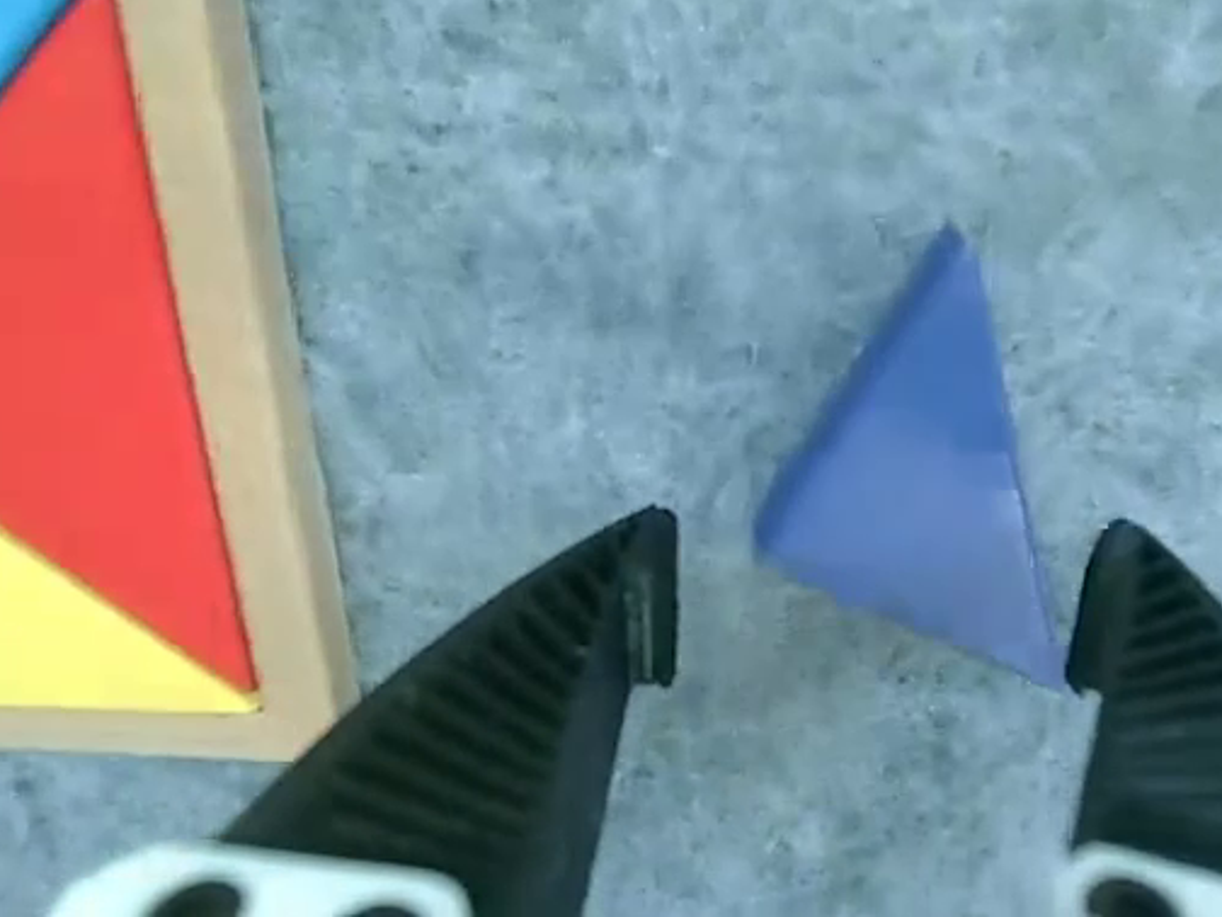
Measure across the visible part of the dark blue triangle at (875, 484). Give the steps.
Physical size ≈ 3.3 cm
Endpoints: (759, 510), (1018, 454)
Size in pixels = √((1018 − 759)² + (510 − 454)²) = 265 px
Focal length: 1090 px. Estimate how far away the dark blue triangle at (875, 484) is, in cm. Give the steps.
Distance from the camera = focal length × physical size / size in pixels = 1090 × 3.3 / 265 = 13.6 cm
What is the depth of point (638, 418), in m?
0.141
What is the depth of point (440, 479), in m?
0.146
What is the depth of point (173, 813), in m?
0.174
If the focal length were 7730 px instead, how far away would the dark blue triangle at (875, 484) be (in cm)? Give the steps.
Distance from the camera = focal length × physical size / size in pixels = 7730 × 3.3 / 265 = 96.3 cm
